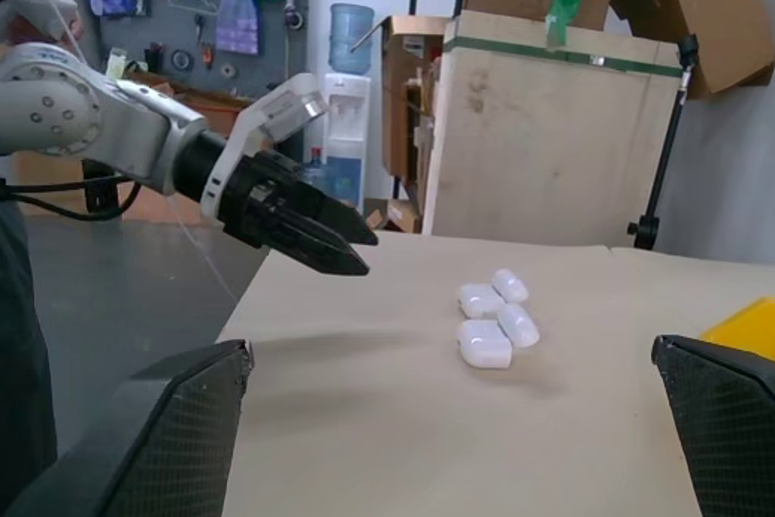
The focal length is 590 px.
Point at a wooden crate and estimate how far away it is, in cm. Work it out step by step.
Location: (557, 133)
Edges: (434, 120), (660, 152)
Apparent size = sqrt((660 - 434)^2 + (152 - 120)^2) = 228 px
True size ≈ 39.3 cm
Depth = focal length * true size / apparent size = 590 * 39.3 / 228 = 101.7 cm
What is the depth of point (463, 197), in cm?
103.6
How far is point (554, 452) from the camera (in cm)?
33.1
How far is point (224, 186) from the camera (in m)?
0.359
